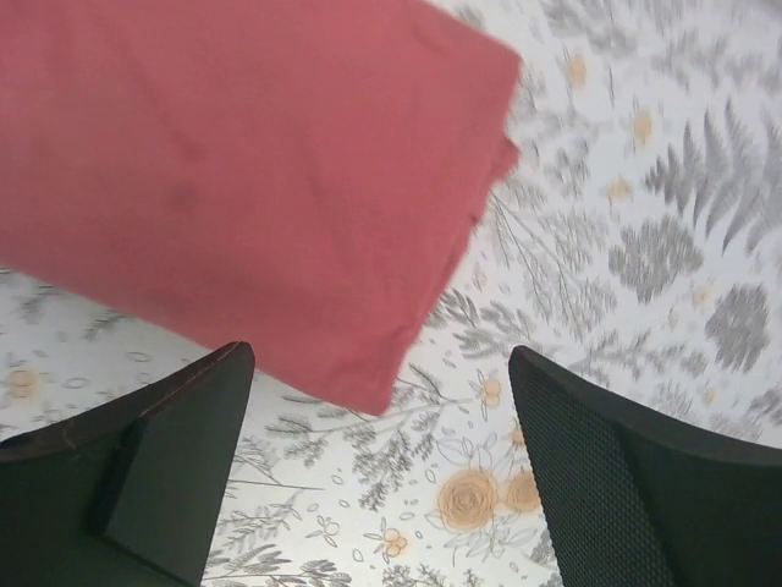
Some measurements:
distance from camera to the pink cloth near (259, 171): 9.3 inches
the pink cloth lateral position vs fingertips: left: 2.3 inches
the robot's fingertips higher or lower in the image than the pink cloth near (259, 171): lower
